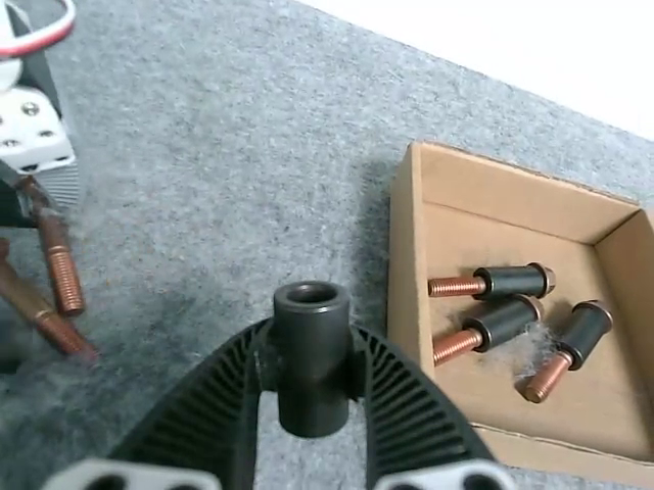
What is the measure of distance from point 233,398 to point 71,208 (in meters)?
0.163

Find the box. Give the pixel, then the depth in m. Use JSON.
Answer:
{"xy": [404, 256], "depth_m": 0.218}

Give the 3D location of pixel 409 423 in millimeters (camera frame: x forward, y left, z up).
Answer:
(89, -14, -34)

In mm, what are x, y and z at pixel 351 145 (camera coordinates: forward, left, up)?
(300, -8, 65)

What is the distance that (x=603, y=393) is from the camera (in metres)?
0.233

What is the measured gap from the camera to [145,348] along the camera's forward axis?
0.183 meters

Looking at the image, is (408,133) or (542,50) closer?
(408,133)

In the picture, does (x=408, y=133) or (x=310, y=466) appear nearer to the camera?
(x=310, y=466)

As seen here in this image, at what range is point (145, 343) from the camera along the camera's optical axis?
7.26 inches

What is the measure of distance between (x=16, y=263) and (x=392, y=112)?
9.84 inches

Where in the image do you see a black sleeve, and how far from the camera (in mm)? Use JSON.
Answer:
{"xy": [312, 379], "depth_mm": 111}

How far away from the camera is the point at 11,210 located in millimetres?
181

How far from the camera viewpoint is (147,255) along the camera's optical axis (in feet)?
0.684

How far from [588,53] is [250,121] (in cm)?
29.9

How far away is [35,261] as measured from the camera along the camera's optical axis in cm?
19.2

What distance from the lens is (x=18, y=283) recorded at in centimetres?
17.3

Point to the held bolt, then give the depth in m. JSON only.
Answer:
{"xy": [57, 267], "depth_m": 0.183}

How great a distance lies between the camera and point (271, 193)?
0.254 m

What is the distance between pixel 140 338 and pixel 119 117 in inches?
5.31

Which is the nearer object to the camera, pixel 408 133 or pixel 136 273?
pixel 136 273
